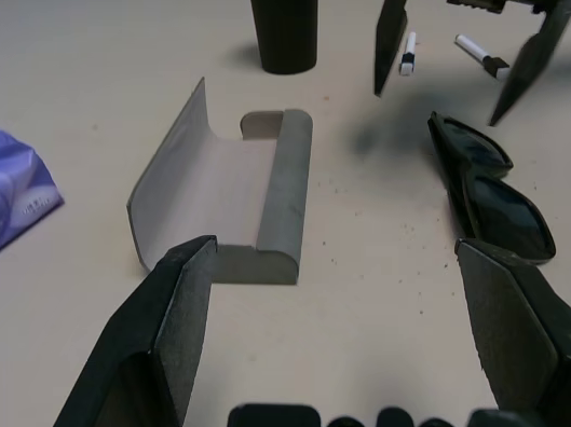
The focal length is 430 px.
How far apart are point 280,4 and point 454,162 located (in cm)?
23.1

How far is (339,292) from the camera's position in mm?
214

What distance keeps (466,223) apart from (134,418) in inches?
8.33

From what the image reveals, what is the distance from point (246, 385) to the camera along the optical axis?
18.1cm

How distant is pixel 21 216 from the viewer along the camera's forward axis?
264 millimetres

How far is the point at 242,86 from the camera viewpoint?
0.422 meters

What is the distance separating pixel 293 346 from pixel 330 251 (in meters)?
0.063

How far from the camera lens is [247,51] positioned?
19.73 inches

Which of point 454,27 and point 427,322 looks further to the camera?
point 454,27

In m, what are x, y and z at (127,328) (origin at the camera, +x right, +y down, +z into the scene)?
(-0.030, 0.022, 0.081)

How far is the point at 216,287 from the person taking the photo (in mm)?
225

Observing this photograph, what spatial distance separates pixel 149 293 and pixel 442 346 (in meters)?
0.142

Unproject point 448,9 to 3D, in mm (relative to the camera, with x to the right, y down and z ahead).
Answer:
(222, -278, 567)

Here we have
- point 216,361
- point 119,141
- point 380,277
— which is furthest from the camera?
point 119,141

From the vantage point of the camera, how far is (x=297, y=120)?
301 mm

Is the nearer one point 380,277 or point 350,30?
point 380,277

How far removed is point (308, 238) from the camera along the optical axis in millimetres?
246

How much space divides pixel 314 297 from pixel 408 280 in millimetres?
48

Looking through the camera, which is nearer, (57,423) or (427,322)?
(57,423)

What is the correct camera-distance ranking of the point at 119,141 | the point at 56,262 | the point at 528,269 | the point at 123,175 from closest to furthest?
the point at 528,269 < the point at 56,262 < the point at 123,175 < the point at 119,141

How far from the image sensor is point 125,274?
0.781ft

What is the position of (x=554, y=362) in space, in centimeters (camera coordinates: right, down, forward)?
(4.6, 2.6, 7.1)

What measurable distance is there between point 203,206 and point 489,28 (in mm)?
429
